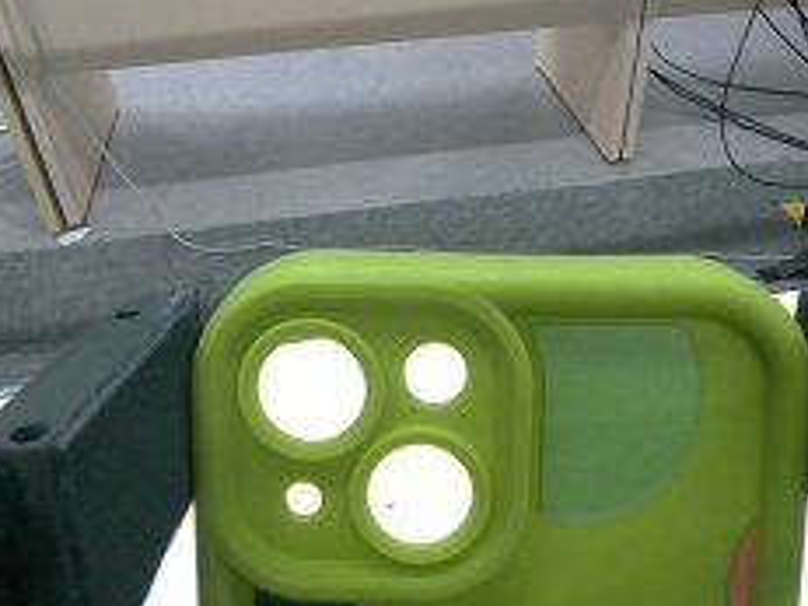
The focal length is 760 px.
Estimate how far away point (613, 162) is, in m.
1.700
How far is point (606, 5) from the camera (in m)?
1.484
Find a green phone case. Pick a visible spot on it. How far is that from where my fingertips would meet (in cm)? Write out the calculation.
Where the fingertips would meet: at (497, 327), depth ≈ 11.4 cm
Green phone case: at (498, 502), depth ≈ 8.1 cm
Ahead = object depth − fingertip depth = 8.1 − 11.4 = -3.3 cm
Right of the fingertips ≈ -0.3 cm
Down from the fingertips ≈ 1.6 cm
Total distance = √(ahead² + right² + down²) = √((-3.3)² + (-0.3)² + 1.6²) = 3.7 cm
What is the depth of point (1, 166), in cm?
177.1
